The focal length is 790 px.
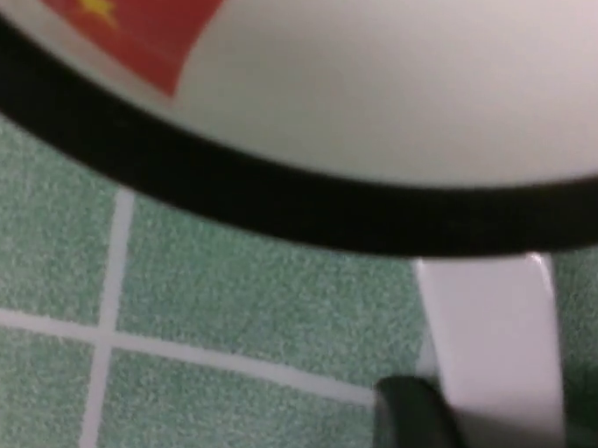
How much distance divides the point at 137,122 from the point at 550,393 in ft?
0.231

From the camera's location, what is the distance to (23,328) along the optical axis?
116mm

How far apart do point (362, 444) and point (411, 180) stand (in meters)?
0.072

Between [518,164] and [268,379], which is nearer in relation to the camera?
[518,164]

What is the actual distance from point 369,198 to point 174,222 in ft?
0.183

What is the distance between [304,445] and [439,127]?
70 mm

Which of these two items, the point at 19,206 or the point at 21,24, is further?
the point at 19,206

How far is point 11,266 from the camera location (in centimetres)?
11.3

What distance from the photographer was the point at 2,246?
11.2 cm

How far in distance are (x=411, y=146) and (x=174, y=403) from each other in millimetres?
70

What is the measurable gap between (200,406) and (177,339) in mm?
11

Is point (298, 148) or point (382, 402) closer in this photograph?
point (298, 148)

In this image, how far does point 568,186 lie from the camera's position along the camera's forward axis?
6.3cm

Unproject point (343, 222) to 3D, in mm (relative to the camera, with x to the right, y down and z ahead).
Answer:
(3, 0, 63)

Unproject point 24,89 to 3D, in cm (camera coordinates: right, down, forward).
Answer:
(-2.1, -1.0, 5.9)

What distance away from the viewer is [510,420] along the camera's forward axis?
0.349 ft

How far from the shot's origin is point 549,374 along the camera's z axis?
0.345 feet

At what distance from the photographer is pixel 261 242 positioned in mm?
115

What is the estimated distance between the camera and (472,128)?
0.227ft

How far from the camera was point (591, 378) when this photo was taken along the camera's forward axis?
4.91 inches

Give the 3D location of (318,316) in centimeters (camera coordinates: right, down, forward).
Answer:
(0.3, 1.4, 11.9)
